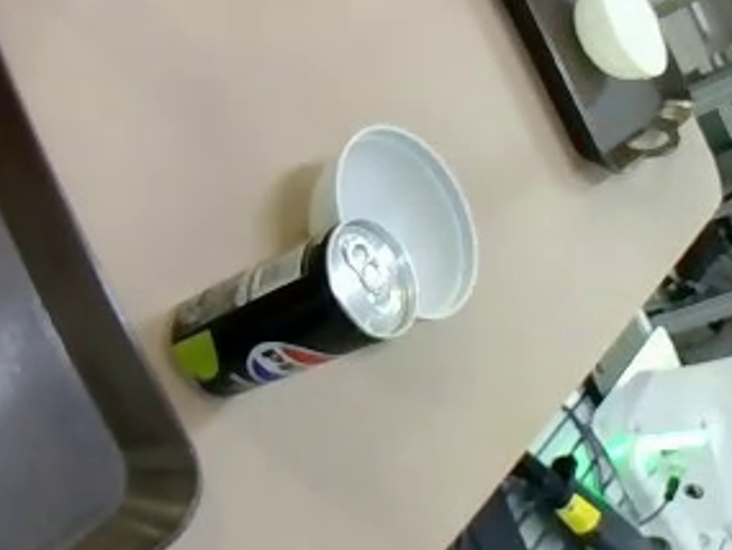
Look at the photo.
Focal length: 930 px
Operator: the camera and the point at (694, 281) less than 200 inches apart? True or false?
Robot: True.
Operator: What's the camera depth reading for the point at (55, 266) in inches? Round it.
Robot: That's 15 inches.
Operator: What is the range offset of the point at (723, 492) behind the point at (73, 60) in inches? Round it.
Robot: The gap is 20 inches.
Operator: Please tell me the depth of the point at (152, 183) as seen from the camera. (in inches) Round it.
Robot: Approximately 18 inches.
